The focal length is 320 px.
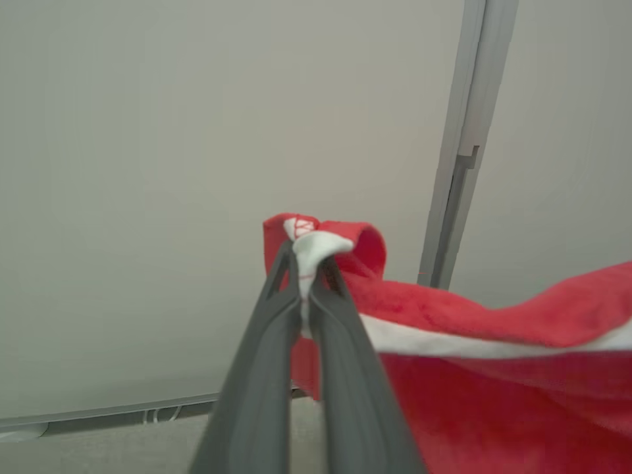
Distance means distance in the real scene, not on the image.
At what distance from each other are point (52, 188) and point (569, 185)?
72.6 cm

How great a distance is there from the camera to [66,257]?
0.436 meters

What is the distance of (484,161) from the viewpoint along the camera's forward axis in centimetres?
45.2

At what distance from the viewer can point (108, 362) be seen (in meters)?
0.530

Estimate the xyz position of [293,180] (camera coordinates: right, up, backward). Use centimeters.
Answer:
(-3.0, 7.5, -42.5)

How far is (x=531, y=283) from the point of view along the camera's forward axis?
571 millimetres

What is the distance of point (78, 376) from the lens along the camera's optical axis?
0.535m

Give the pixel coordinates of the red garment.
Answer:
(517, 395)

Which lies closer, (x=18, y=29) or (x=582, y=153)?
(x=18, y=29)

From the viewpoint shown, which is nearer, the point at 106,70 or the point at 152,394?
the point at 106,70

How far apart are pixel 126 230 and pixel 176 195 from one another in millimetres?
89

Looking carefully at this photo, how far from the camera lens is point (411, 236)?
49.0cm

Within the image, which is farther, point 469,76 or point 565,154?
point 565,154

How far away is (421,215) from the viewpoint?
47.6 centimetres

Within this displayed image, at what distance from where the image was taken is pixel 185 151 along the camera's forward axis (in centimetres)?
39.1

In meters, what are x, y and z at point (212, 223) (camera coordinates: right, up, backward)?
(-0.142, 0.018, -0.440)

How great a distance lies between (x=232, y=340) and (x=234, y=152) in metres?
0.313

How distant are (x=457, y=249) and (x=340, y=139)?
0.267m
